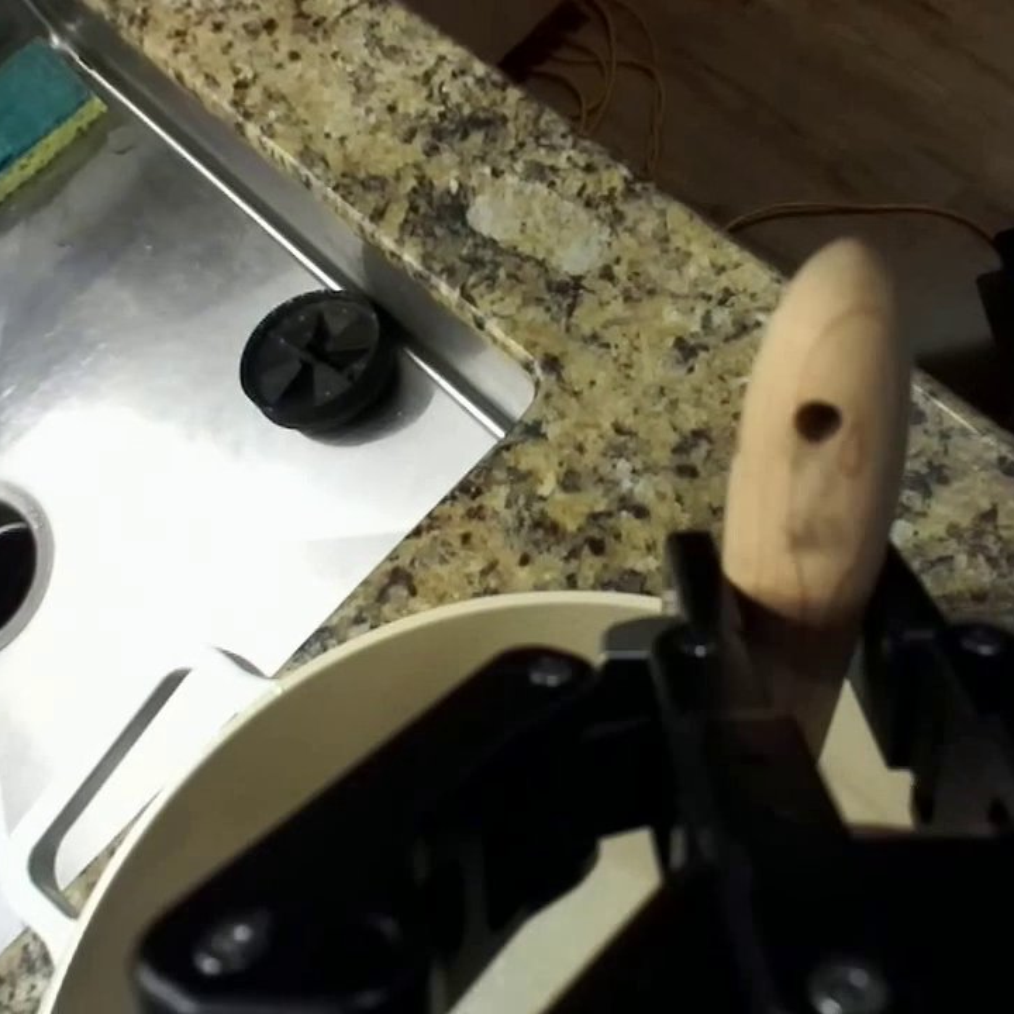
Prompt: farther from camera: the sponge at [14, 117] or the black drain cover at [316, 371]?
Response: The sponge.

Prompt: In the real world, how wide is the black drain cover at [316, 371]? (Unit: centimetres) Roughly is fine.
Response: Roughly 8 cm.

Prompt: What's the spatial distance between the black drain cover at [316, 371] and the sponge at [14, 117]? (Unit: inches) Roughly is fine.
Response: Roughly 12 in.

